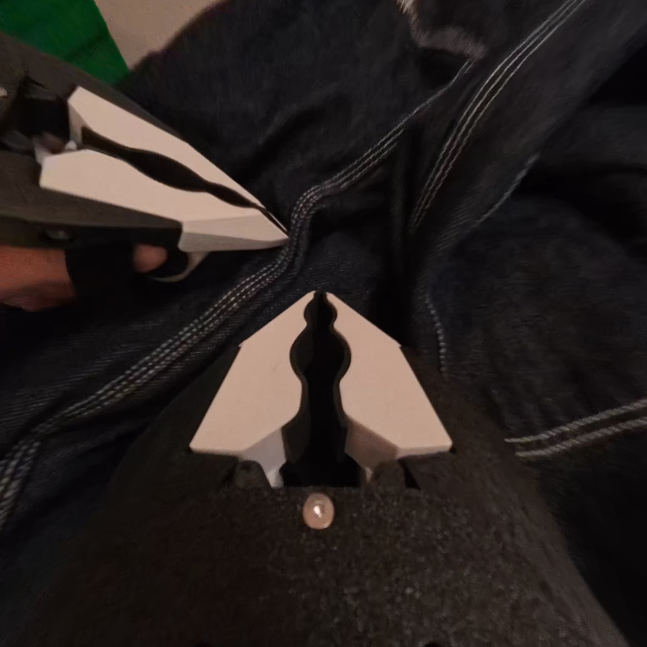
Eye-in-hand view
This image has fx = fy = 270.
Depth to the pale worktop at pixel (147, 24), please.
about 35.2 cm
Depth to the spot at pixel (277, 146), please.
about 17.6 cm
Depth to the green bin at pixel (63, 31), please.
about 24.2 cm
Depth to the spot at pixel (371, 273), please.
about 15.5 cm
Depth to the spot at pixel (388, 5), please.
about 18.8 cm
